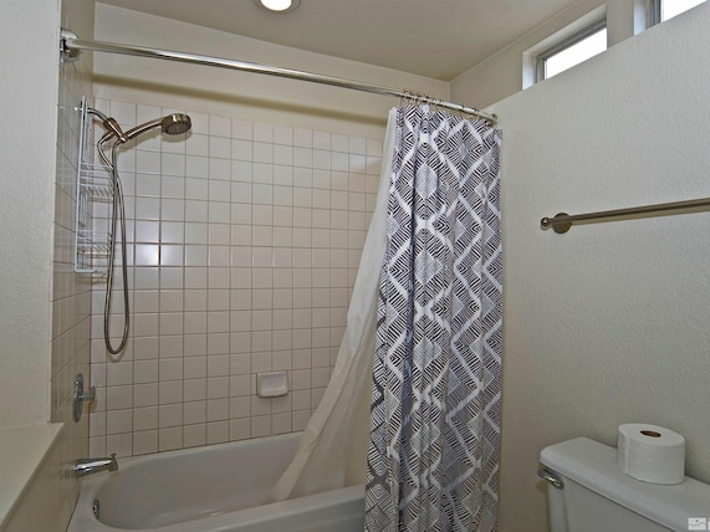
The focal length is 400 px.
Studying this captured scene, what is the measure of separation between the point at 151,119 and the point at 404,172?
1.28 meters

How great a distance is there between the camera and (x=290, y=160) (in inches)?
82.4

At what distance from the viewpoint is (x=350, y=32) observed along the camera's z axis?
1995 millimetres

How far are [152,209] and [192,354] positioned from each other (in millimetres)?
710

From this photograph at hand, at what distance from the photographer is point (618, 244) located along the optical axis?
1221 mm

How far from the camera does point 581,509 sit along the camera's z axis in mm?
1077

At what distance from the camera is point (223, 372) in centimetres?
193

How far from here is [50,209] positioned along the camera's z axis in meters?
1.00

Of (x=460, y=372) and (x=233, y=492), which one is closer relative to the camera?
(x=460, y=372)

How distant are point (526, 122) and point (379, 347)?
1001 millimetres

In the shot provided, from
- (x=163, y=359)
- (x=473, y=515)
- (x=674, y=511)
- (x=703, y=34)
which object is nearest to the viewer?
(x=674, y=511)

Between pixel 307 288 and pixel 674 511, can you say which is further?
pixel 307 288

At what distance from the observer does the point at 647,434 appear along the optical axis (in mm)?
1055

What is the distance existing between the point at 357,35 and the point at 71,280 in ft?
5.64

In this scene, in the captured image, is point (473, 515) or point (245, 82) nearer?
point (473, 515)

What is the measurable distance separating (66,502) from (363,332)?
1073 mm

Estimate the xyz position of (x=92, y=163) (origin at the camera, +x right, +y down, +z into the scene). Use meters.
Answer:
(-1.12, -0.44, 1.65)

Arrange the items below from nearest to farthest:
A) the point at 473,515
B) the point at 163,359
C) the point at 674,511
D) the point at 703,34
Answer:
the point at 674,511, the point at 703,34, the point at 473,515, the point at 163,359

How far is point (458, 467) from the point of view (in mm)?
1467

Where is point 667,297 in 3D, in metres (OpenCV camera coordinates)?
(0.85, 0.09, 1.11)

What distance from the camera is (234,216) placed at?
1961 mm

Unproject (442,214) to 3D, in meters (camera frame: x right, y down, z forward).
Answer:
(0.30, -0.18, 1.40)

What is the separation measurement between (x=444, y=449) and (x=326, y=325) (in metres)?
0.93
